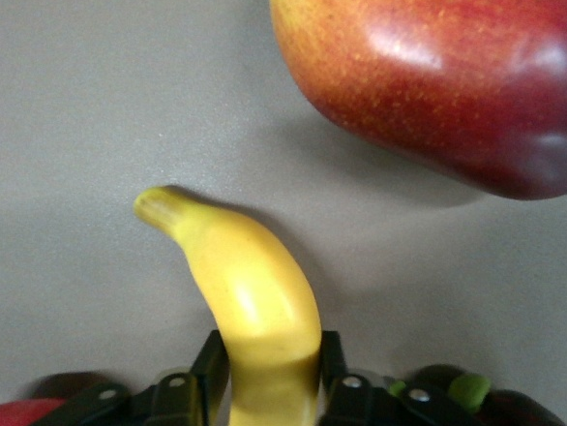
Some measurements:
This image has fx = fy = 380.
> I'm trying to figure out if point (x=442, y=423) or point (x=526, y=272) is closer to the camera. Which?
point (x=442, y=423)
> Which is closest to the camera between point (x=538, y=141) and point (x=522, y=323)?
point (x=538, y=141)
> distance camera point (x=138, y=318)
about 17.6 cm
> What is the Euclidean distance between point (x=538, y=141) and point (x=345, y=137)?
about 7.2 cm
> How far back from the lens is point (x=345, y=137)?
about 15.5 cm
